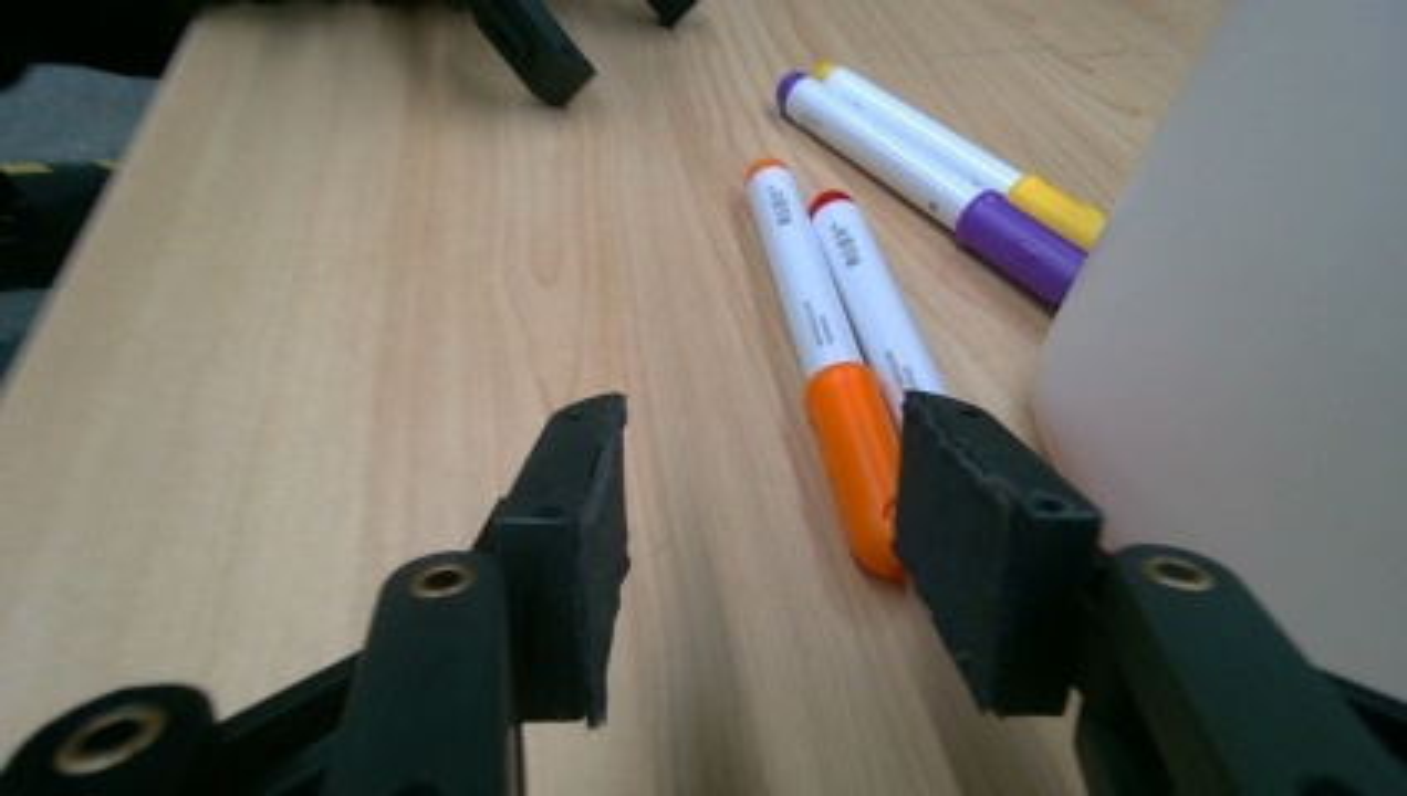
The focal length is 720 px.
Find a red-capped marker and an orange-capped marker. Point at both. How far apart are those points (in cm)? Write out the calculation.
Red-capped marker: at (871, 300), depth ≈ 18.0 cm
Orange-capped marker: at (827, 353), depth ≈ 16.9 cm
Offset across the image ≈ 1.9 cm
Depth offset = 18.0 - 16.9 = 1.1 cm
Total distance = √(offset across the image² + depth offset²) = √(1.9² + 1.1²) = 2.2 cm
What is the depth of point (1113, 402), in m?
0.135
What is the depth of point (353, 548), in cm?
14.6
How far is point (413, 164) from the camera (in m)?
0.230
